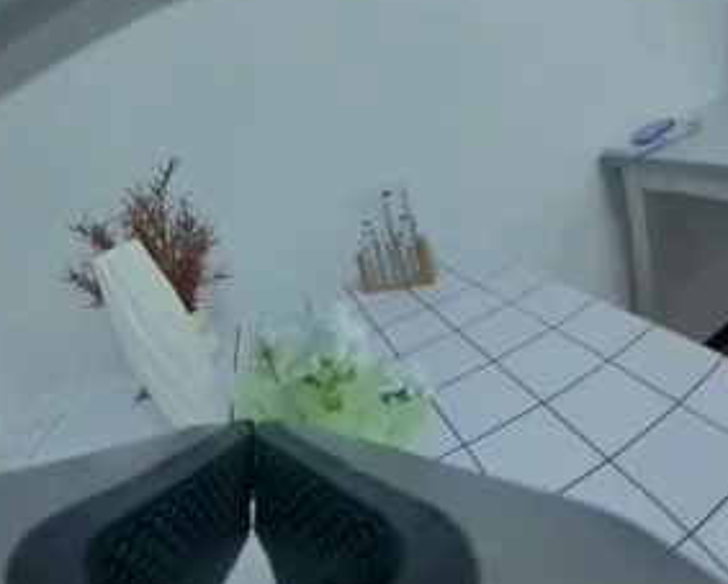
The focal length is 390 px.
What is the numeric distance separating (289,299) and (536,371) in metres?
0.490

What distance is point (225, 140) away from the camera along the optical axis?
0.609 metres

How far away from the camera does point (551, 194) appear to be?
0.787 metres

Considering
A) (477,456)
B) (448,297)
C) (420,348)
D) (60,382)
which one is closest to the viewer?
(477,456)

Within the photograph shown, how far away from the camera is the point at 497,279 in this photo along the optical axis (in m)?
0.490

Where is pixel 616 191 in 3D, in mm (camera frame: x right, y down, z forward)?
(572, -201, 824)

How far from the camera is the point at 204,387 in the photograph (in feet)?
1.140

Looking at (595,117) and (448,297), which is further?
(595,117)

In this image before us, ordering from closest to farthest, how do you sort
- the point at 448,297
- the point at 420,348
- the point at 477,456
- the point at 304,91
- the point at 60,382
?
the point at 477,456
the point at 420,348
the point at 448,297
the point at 304,91
the point at 60,382

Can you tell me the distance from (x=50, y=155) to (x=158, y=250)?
1.295ft

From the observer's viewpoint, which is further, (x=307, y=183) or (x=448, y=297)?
(x=307, y=183)

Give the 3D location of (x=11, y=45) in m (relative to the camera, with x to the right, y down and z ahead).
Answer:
(-0.647, -0.460, 0.440)

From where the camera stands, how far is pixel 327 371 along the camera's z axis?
0.272 meters

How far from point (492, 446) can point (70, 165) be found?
2.498 feet

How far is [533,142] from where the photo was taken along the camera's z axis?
740mm

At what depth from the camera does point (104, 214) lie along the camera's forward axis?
1.974 ft

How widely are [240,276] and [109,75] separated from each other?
0.451 meters

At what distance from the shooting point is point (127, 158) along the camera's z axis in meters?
0.578

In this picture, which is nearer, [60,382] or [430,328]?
[430,328]

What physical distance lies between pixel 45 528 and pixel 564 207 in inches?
36.19

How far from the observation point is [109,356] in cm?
70.1

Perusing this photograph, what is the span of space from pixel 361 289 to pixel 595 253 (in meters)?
0.597

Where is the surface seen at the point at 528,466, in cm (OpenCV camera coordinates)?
(10.9, 11.3, 25.1)
